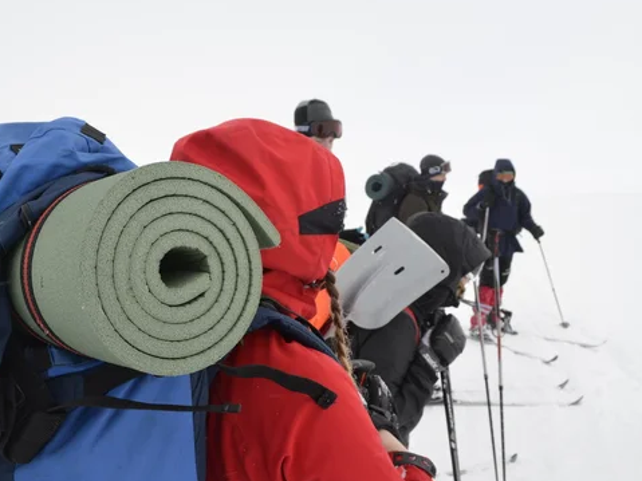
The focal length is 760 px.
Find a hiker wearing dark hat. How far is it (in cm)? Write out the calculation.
Position in the image: (422, 322)
Edge pixels: (401, 440), (457, 220)
Apparent size = √((457 - 401)² + (440 - 220)²) = 227 px
Actual size ≈ 73.6 cm
Depth = focal length · actual size / apparent size = 760 · 73.6 / 227 = 246.4 cm
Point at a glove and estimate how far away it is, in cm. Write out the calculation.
Position in the image: (375, 397)
Edge pixels: (358, 361), (396, 437)
Apparent size = √((396 - 358)² + (437 - 361)²) = 85 px
Actual size ≈ 20.5 cm
Depth = focal length · actual size / apparent size = 760 · 20.5 / 85 = 183.3 cm
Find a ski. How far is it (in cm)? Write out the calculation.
Position in the image: (520, 402)
Edge pixels: (453, 402), (581, 402)
Apparent size = 581 - 453 = 128 px
Actual size ≈ 71.3 cm
Depth = focal length · actual size / apparent size = 760 · 71.3 / 128 = 423.3 cm
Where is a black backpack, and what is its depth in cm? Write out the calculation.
Position in the image: (388, 193)
Edge pixels: (366, 232), (405, 164)
Apparent size = √((405 - 366)² + (232 - 164)²) = 78 px
Actual size ≈ 46.8 cm
Depth = focal length · actual size / apparent size = 760 · 46.8 / 78 = 456.0 cm
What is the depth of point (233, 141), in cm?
150.9
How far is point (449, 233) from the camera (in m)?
2.517
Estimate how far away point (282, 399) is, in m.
1.449
